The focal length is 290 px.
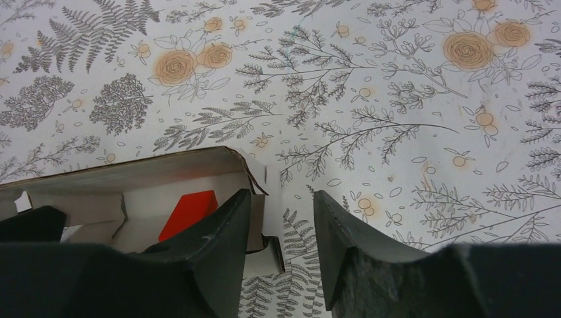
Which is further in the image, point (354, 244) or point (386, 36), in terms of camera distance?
point (386, 36)

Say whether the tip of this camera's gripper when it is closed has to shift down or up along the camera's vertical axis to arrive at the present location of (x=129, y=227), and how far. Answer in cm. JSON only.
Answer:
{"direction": "down", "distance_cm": 3.1}

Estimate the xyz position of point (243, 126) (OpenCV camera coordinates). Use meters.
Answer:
(-0.034, -0.030, 0.242)

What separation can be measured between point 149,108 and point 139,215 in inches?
3.88

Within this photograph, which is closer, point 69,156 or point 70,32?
point 69,156

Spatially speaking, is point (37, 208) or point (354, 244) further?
point (37, 208)

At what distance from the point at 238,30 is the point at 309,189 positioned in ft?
0.561

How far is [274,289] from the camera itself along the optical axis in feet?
0.649

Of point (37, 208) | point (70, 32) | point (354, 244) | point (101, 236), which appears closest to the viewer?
point (354, 244)

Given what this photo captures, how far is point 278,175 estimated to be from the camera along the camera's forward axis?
22.5 centimetres

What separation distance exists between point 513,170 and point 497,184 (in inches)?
0.67

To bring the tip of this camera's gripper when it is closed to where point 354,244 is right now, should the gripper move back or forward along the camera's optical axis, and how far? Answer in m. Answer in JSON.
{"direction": "back", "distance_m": 0.072}

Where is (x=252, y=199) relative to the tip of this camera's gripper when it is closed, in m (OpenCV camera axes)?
(-0.016, 0.002, 0.003)

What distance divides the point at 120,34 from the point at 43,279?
0.329m

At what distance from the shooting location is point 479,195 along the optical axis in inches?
8.04

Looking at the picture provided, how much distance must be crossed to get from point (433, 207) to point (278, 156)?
12.0 centimetres

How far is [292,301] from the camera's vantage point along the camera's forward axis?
7.65 inches

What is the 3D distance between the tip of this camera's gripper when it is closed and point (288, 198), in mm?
69

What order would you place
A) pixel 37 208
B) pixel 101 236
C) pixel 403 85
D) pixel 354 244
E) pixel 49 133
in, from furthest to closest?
pixel 49 133 > pixel 403 85 > pixel 101 236 > pixel 37 208 > pixel 354 244

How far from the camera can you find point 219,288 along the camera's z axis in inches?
3.22

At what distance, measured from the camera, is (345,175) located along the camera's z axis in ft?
0.719

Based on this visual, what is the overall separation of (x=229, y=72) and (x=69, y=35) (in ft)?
0.611

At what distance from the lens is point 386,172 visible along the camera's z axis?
8.52 inches

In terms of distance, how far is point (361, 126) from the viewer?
23.1 cm

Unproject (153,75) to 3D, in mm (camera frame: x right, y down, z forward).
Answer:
(-122, -82, 269)

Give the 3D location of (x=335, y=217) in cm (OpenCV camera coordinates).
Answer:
(1.9, 2.0, 10.1)

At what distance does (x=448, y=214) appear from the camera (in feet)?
0.663
